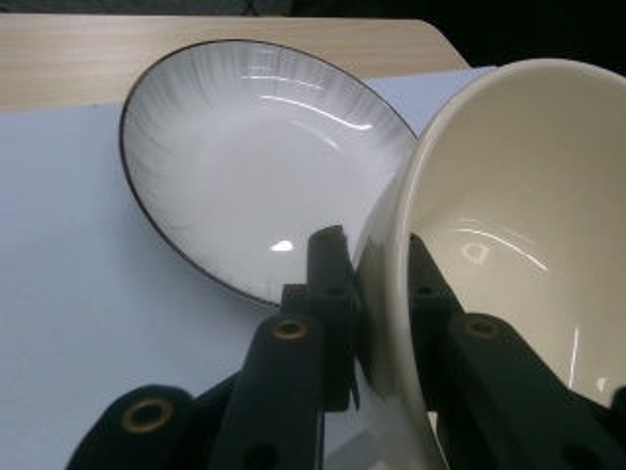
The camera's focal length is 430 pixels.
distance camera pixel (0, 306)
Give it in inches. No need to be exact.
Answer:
It's roughly 7 in from the lens.
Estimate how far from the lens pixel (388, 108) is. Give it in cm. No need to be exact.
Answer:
About 28 cm.
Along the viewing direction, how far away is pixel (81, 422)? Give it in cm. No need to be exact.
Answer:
Somewhere near 16 cm.
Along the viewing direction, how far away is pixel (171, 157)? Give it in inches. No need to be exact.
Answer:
Pixel (171, 157) sits about 9 in away.
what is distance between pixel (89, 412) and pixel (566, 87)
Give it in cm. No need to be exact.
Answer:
~19 cm
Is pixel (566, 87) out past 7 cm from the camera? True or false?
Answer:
true
